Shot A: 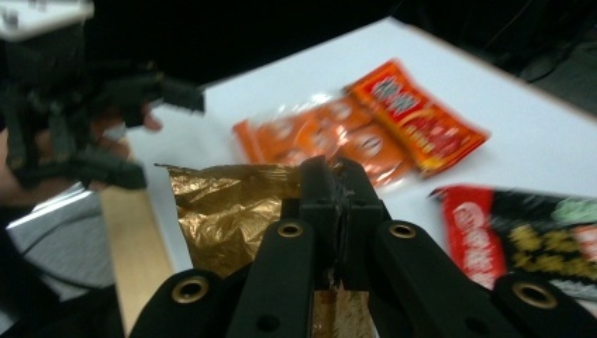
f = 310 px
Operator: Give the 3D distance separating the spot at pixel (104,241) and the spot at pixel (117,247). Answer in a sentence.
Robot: distance from the spot at pixel (104,241) to the spot at pixel (117,247) is roughly 86.5 centimetres
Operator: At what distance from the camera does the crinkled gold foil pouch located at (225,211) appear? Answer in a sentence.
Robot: Relative to the camera, the crinkled gold foil pouch located at (225,211) sits at a depth of 12.1 centimetres.
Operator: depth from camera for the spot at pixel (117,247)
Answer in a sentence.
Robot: The spot at pixel (117,247) lies at roughly 32.8 centimetres from the camera.
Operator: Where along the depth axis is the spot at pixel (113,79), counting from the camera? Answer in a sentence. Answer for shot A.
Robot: The camera sees the spot at pixel (113,79) at a depth of 25.1 centimetres.
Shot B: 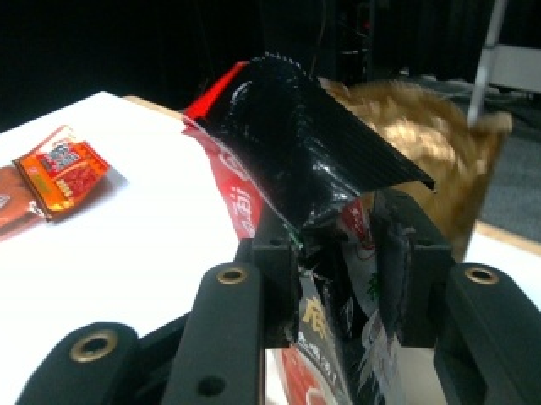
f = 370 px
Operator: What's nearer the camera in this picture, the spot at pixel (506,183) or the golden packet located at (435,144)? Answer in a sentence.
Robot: Between the spot at pixel (506,183) and the golden packet located at (435,144), the one more in the foreground is the golden packet located at (435,144).
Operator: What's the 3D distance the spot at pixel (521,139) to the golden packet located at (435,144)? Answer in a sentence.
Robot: The Euclidean distance from the spot at pixel (521,139) to the golden packet located at (435,144) measures 168.5 centimetres.
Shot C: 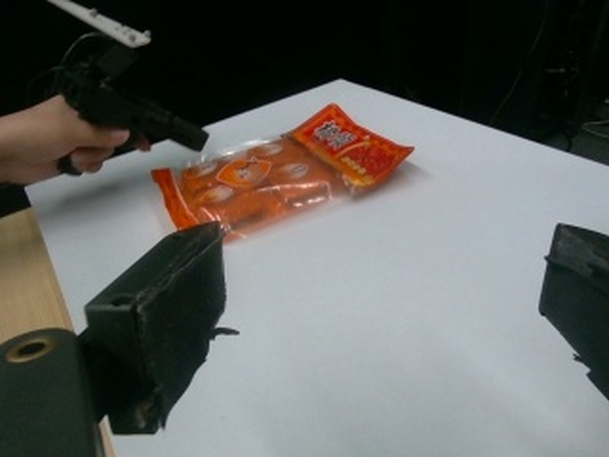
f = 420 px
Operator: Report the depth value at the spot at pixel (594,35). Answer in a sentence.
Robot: From where the picture was taken, the spot at pixel (594,35) is about 126.3 centimetres away.
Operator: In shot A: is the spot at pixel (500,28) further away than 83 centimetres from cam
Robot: yes
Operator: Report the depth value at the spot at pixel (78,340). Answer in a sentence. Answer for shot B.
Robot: The z-distance from the camera to the spot at pixel (78,340) is 6.0 centimetres.
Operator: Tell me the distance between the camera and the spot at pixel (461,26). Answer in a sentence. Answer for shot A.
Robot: The spot at pixel (461,26) has a depth from the camera of 134.5 centimetres.
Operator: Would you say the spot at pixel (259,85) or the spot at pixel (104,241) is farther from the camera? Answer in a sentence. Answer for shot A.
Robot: Comparing the spot at pixel (259,85) with the spot at pixel (104,241), the object at greater depth is the spot at pixel (104,241).
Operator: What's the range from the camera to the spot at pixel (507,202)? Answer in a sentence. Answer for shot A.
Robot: The camera sees the spot at pixel (507,202) at a depth of 28.2 centimetres.
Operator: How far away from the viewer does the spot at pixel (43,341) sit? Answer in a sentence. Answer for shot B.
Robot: The spot at pixel (43,341) appears at a camera distance of 30.9 centimetres.
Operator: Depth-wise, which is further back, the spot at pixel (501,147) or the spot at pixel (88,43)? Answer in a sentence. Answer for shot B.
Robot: Between the spot at pixel (501,147) and the spot at pixel (88,43), the more distant from the lens is the spot at pixel (88,43).
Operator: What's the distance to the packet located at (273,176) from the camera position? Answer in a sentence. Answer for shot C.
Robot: From the lens, the packet located at (273,176) is about 44.1 centimetres away.
